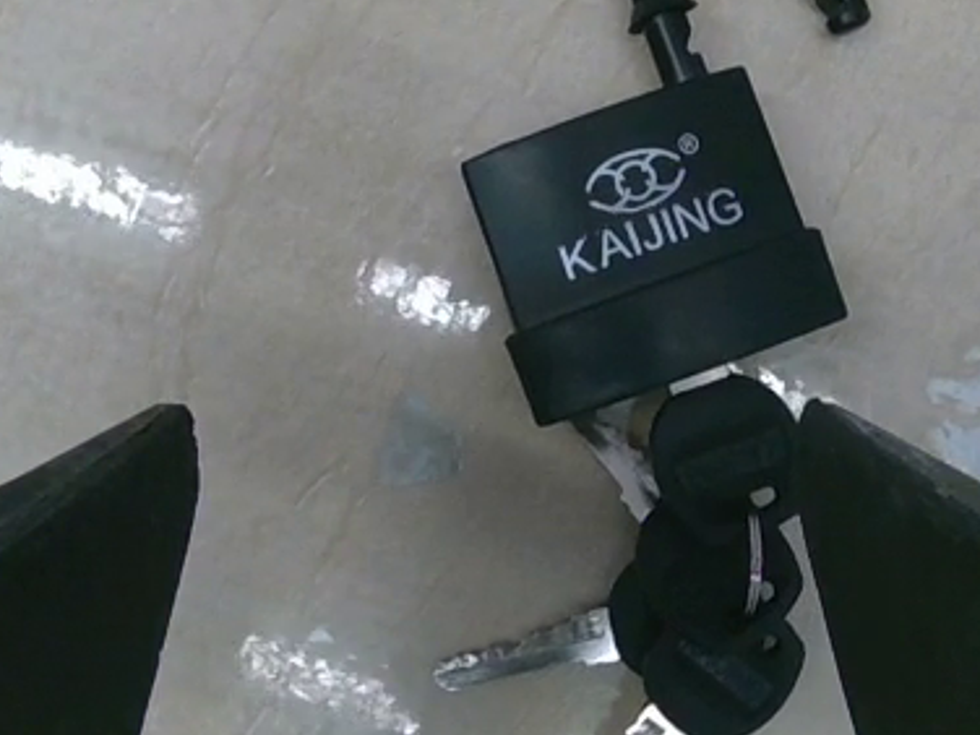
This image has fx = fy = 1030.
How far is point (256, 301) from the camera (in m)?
0.199
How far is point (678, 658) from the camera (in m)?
0.187
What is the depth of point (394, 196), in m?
0.198
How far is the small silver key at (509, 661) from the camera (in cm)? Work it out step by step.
Actual size ~ 3.5 cm
Opposite edges: (436, 681), (610, 634)
Size in the image = sqrt((610 - 436)**2 + (681 - 634)**2) = 180 px
Depth = focal length * actual size / size in the image = 1030 * 3.5 / 180 = 20.0 cm
